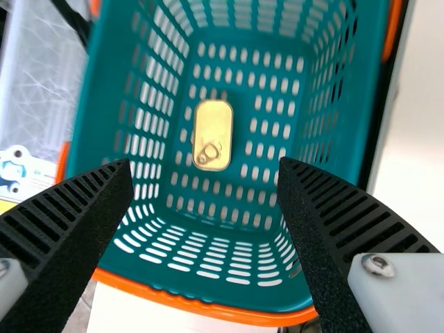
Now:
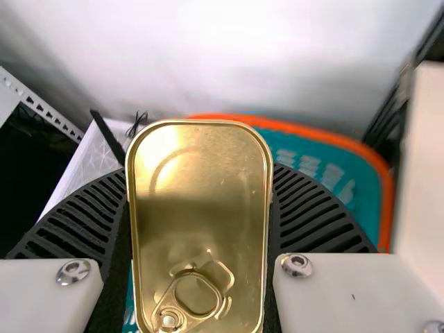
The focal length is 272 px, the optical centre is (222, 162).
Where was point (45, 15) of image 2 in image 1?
out of view
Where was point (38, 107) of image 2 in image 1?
out of view
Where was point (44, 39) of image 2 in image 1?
out of view
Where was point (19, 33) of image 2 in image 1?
out of view
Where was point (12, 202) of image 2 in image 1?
out of view
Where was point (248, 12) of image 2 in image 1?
out of view
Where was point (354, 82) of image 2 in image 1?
out of view
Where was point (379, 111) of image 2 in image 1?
out of view
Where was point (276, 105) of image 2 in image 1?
out of view
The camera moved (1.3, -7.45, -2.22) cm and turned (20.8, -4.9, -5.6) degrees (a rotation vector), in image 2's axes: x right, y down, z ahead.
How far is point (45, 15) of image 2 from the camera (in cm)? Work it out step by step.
Same point in image 1: out of view, so can't triangulate
Depth ≈ 51.8 cm
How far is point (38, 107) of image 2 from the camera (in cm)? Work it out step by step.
Same point in image 1: out of view, so can't triangulate
Depth ≈ 71.3 cm
